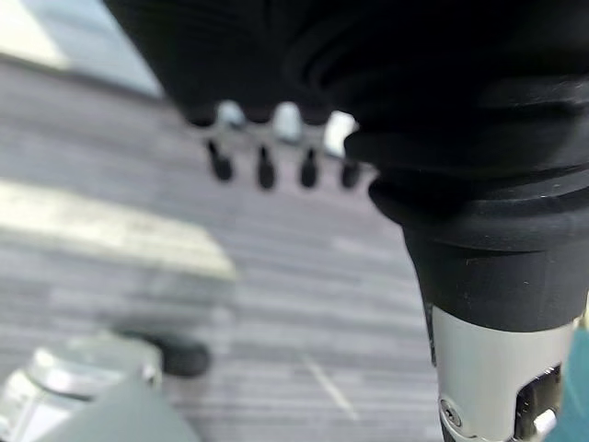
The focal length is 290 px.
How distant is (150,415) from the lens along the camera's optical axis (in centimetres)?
26.4

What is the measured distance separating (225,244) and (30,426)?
335 mm

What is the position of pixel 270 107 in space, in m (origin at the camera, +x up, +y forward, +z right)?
(0.067, 0.147, -0.016)

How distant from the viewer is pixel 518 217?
0.073 m

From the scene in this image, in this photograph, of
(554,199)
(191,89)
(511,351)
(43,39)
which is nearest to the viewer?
(554,199)

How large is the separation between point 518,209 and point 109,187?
1.831 feet

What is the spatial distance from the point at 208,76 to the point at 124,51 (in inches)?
20.07

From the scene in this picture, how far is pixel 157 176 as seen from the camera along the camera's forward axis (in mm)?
513

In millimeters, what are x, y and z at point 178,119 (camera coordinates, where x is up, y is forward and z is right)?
(224, 546, -232)

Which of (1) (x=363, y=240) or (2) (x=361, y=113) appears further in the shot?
(1) (x=363, y=240)

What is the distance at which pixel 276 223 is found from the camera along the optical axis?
58.1cm

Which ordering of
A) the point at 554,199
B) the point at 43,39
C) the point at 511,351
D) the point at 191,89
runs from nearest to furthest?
1. the point at 554,199
2. the point at 511,351
3. the point at 191,89
4. the point at 43,39

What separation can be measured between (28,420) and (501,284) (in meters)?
0.406

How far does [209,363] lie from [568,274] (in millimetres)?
500

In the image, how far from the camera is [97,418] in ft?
0.668

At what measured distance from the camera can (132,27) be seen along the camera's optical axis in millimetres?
102

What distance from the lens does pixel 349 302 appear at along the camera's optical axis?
23.87 inches

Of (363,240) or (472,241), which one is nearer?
(472,241)

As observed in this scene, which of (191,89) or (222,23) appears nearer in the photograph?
(222,23)

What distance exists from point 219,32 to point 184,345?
1.587 ft

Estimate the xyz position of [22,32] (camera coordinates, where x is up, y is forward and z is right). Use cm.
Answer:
(31.8, 43.6, -43.2)

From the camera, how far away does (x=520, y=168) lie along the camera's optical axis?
0.207ft

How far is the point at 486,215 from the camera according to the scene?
0.247ft
